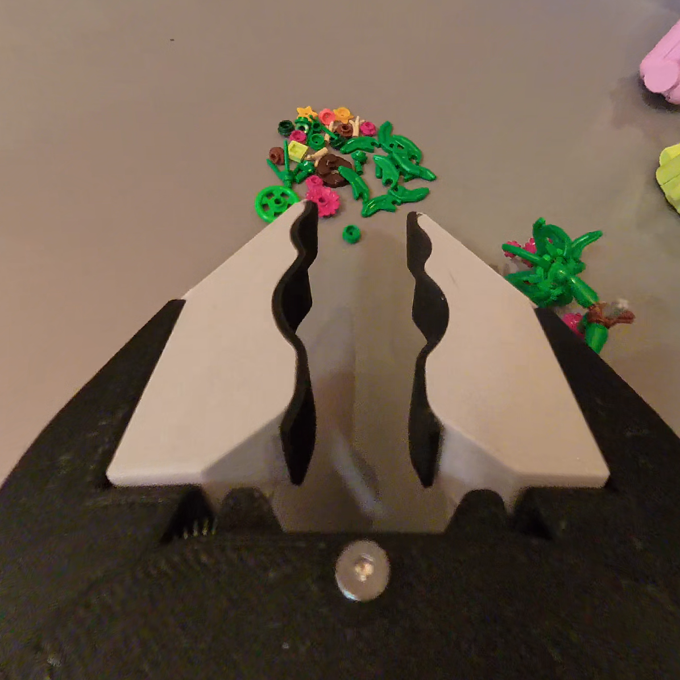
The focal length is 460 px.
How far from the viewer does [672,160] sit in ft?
0.679

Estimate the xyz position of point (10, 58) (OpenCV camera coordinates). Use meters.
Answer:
(-0.147, -0.128, 0.196)

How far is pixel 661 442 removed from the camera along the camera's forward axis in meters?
0.069

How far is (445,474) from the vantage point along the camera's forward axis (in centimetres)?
7.8

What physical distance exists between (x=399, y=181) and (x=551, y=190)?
7.8cm

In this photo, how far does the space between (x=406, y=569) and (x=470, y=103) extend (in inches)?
9.23

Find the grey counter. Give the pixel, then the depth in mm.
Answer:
(120,78), 200 mm

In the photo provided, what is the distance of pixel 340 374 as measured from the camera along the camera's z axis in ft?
0.567

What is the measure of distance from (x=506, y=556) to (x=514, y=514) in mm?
15

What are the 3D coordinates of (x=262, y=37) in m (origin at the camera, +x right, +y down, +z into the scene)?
(-0.040, -0.160, 0.218)

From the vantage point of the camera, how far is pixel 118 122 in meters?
0.193

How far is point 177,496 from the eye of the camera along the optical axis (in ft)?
0.221

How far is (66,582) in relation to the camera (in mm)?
61

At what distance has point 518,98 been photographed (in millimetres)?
227
